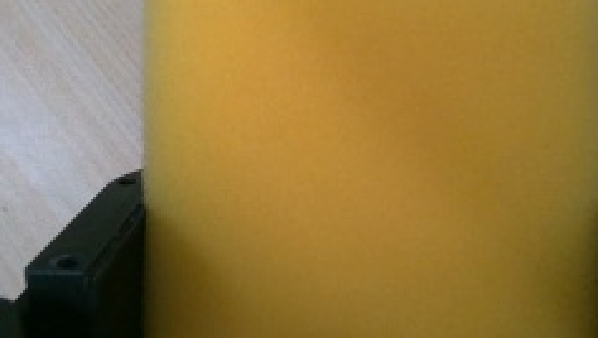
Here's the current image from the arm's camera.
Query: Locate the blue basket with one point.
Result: The camera can't see the blue basket from here.
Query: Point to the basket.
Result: I can't find the basket in this picture.
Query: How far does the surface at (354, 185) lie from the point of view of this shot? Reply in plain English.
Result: Measured from the camera, the surface at (354, 185) is 2.9 inches away.
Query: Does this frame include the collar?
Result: No
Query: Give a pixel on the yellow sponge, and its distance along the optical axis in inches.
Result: (374, 170), 2.9 inches
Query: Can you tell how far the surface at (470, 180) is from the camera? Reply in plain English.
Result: The scene depth at the surface at (470, 180) is 2.9 inches.
